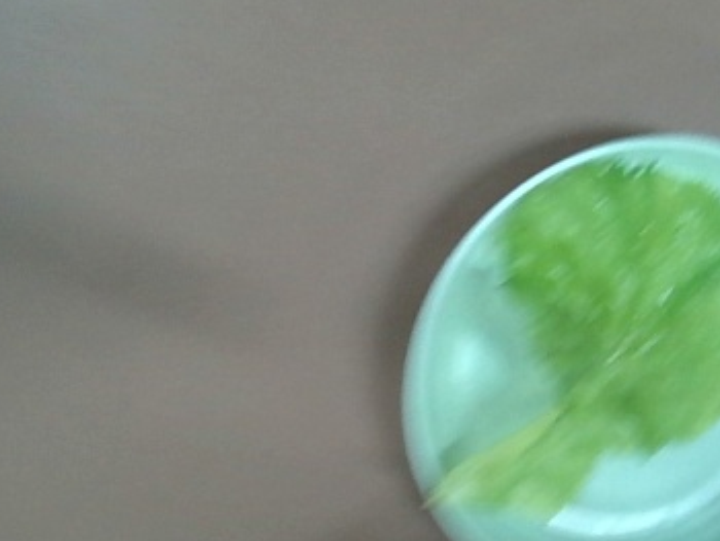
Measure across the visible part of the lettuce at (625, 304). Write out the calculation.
Real size ≈ 14.1 cm
Opposite edges: (577, 494), (659, 171)
Size in pixels = sqrt((659 - 577)^2 + (494 - 171)^2) = 333 px
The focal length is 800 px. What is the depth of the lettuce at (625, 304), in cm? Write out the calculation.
Distance = focal length * real size / size in pixels = 800 * 14.1 / 333 = 33.9 cm
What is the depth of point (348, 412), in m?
0.34
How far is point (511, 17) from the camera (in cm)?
31.2
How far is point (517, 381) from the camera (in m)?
0.33
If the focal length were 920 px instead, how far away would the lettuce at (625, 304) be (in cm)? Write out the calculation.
Distance = focal length * real size / size in pixels = 920 * 14.1 / 333 = 39.0 cm
